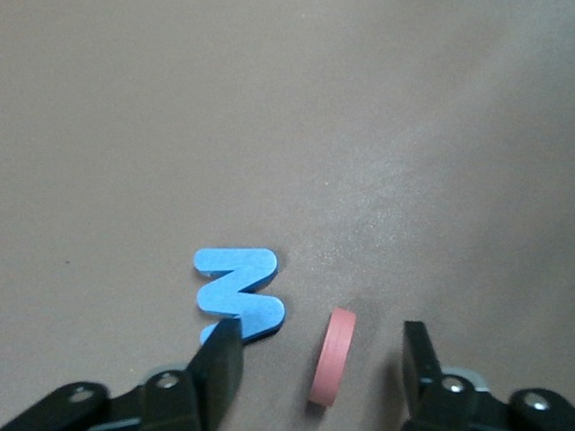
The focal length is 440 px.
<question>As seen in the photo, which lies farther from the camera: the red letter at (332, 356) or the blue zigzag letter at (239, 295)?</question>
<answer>the blue zigzag letter</answer>
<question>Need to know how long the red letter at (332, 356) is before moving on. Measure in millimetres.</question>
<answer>30 mm</answer>
